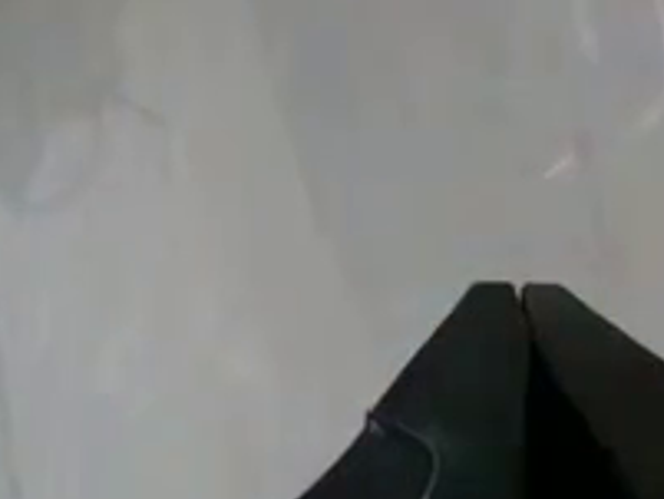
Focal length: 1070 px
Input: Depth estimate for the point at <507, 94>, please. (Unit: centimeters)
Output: Roughly 23cm.
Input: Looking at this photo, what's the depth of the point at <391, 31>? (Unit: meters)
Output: Roughly 0.24m.
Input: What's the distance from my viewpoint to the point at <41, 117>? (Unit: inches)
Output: Roughly 9in.
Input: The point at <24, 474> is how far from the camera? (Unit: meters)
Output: Roughly 0.20m.
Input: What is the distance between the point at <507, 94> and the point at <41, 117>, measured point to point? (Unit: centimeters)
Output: Roughly 10cm.
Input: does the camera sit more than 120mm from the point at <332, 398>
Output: Yes.
